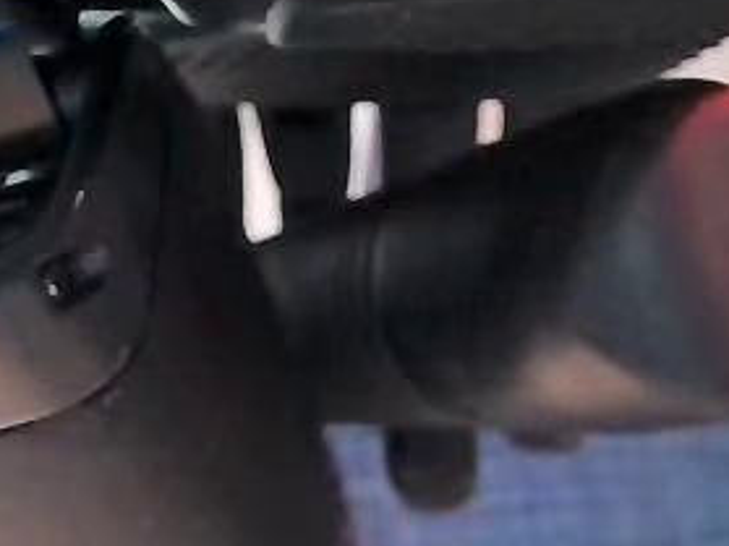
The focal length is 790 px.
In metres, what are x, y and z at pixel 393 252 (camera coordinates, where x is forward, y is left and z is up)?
(0.085, -0.003, 0.002)

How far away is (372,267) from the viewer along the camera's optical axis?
0.09m

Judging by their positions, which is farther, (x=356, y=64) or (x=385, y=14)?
(x=356, y=64)

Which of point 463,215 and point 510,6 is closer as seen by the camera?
point 510,6

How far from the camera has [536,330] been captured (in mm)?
71

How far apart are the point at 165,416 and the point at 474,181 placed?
0.04 metres

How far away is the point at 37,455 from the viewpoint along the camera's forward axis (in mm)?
59

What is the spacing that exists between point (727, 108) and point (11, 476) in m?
0.07

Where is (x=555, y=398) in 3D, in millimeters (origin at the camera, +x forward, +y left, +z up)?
(74, -18, -12)

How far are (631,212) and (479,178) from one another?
1.8 centimetres

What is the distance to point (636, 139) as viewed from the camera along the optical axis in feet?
0.23

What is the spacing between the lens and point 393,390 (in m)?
0.09

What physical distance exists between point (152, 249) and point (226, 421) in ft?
0.05

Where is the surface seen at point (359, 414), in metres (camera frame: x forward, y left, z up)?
(0.092, 0.001, -0.017)

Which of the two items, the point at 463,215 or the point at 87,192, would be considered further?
the point at 463,215

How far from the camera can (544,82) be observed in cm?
8.5

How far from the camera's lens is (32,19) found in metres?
0.06

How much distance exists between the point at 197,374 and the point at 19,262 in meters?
0.02

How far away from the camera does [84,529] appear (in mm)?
64

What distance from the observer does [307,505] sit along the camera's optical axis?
77 mm

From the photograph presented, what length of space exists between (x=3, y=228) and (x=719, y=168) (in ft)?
0.19
